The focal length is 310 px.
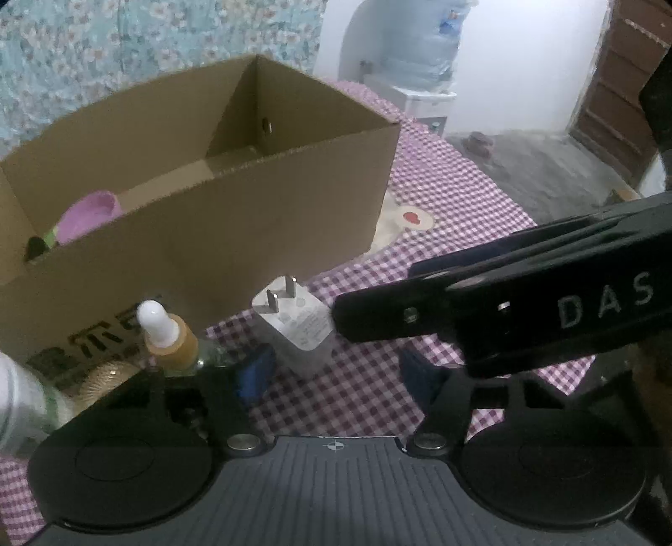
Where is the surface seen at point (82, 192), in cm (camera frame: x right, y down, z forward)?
(-26.4, -8.8, 23.8)

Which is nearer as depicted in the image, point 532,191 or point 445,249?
point 445,249

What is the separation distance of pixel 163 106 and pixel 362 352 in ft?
0.944

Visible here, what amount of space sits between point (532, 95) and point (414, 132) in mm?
1800

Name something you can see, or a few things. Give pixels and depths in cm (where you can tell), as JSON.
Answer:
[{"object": "dropper bottle", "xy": [170, 338], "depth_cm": 10.5}, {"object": "white plug adapter", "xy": [296, 326], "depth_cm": 15.3}, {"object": "gold disc", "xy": [107, 378], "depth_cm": 12.3}, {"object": "water dispenser", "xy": [424, 55]}, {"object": "cardboard box", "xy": [269, 219], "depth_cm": 15.7}, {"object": "brown door", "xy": [618, 84]}]

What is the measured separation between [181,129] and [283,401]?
27.8 centimetres

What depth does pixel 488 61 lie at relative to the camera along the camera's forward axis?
3.724 feet

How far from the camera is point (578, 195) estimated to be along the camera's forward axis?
4.427ft

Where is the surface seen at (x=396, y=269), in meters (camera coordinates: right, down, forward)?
(0.045, -0.006, 0.242)

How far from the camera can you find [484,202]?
31.2cm

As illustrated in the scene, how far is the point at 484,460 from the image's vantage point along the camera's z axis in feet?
0.173

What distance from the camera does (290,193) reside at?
6.02 inches

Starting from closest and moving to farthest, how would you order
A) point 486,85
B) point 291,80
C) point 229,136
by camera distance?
point 291,80 < point 229,136 < point 486,85

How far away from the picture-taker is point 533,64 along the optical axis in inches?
49.24

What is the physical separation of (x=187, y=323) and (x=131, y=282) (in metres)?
0.056

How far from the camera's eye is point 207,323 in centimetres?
18.9

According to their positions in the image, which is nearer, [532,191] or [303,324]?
[303,324]

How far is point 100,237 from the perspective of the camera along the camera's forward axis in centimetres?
10.1
